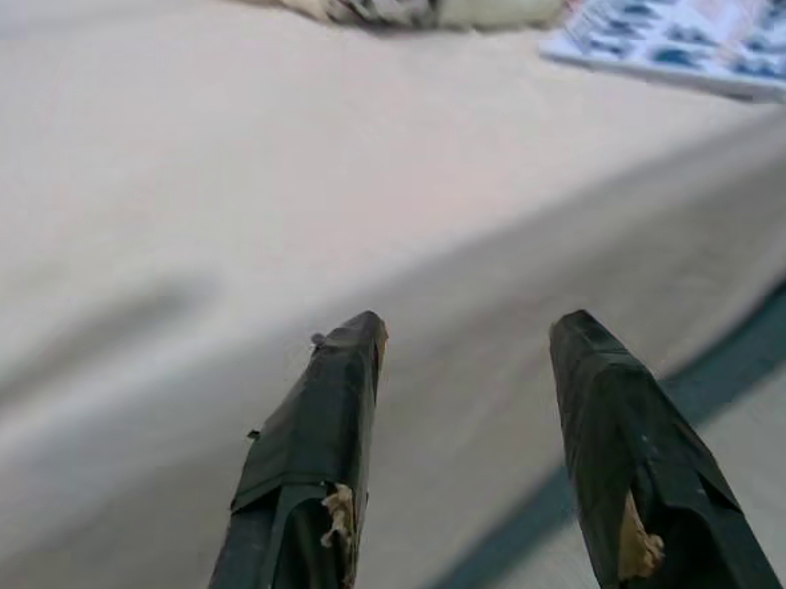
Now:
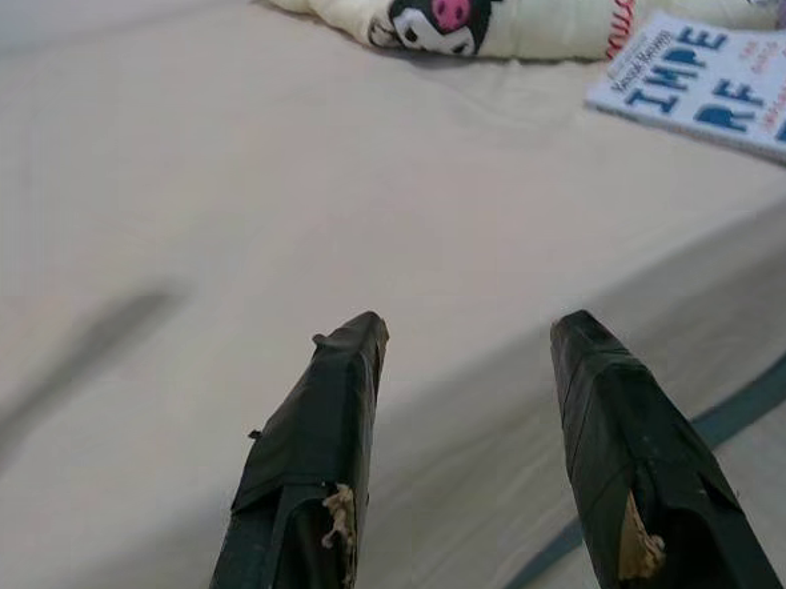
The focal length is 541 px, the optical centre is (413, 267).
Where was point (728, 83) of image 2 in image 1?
[681, 28]
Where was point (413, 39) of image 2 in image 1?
[370, 7]
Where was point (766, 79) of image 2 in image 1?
[718, 22]
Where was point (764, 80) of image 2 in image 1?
[715, 23]
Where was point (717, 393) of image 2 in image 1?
[688, 340]
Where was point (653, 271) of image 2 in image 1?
[611, 187]
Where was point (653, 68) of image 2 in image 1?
[608, 22]
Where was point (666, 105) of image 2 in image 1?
[623, 52]
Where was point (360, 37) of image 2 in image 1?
[320, 15]
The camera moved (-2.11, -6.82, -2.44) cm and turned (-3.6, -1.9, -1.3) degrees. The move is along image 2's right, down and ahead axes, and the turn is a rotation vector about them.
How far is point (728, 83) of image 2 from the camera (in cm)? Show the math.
Same point in image 1: (681, 28)
Lens distortion: small
Without the rotation = (681, 28) rotated by (3.6, 1.9, 1.3) degrees = (718, -12)
Parallax in y = -12 - 83 = -95 px
Pixels from centre = -12 - 267 = -279 px
Depth = (focal length * move down - pixels from centre * move ahead) / parallax = (541 * (-6.82) - (-279) * (-2.44)) / (-95) = (-3689.62 - 680.76) / (-95) = -4370.38 / (-95) = 46.0 cm
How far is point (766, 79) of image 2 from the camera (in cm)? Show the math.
Same point in image 1: (718, 22)
Lens distortion: small
Without the rotation = (718, 22) rotated by (3.6, 1.9, 1.3) degrees = (758, -18)
Parallax in y = -18 - 79 = -97 px
Pixels from centre = -18 - 267 = -285 px
Depth = (focal length * move down - pixels from centre * move ahead) / parallax = (541 * (-6.82) - (-285) * (-2.44)) / (-97) = (-3689.62 - 695.4) / (-97) = -4385.02 / (-97) = 45.2 cm
